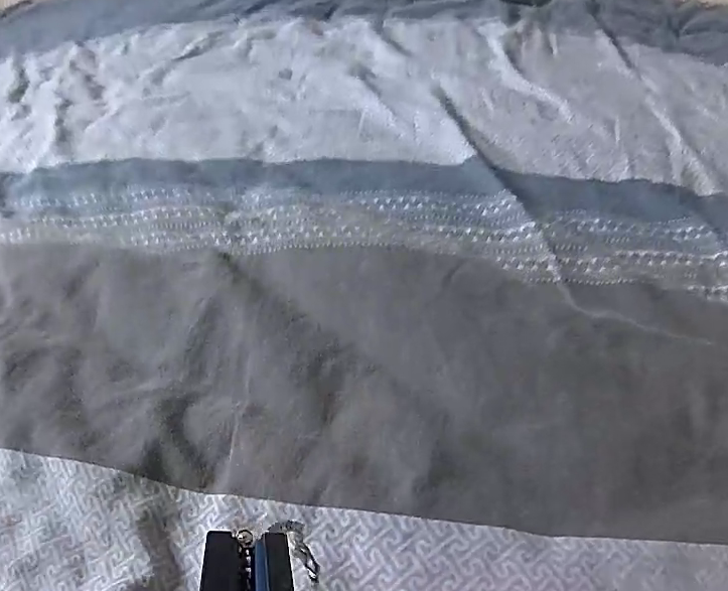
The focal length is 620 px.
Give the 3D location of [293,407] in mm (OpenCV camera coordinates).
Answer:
(-29, 46, 255)

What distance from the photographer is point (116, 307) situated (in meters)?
0.309

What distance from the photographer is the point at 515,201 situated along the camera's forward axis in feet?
1.195

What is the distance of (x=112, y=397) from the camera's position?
0.261 m

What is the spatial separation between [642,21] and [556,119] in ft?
1.309

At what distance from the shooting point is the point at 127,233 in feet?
1.187

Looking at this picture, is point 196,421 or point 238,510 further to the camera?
point 196,421

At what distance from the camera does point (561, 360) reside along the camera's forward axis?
0.267 meters

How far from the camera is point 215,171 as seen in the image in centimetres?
41.4

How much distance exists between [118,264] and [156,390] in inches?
4.23

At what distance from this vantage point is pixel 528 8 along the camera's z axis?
686 millimetres

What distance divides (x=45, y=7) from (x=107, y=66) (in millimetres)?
500

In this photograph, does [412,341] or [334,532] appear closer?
[334,532]

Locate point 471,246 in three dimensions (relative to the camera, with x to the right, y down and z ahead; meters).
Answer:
(0.058, -0.027, 0.333)

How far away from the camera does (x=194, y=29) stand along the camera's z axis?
0.668 metres

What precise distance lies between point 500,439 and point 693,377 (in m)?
0.103

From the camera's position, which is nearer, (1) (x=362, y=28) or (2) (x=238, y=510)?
(2) (x=238, y=510)
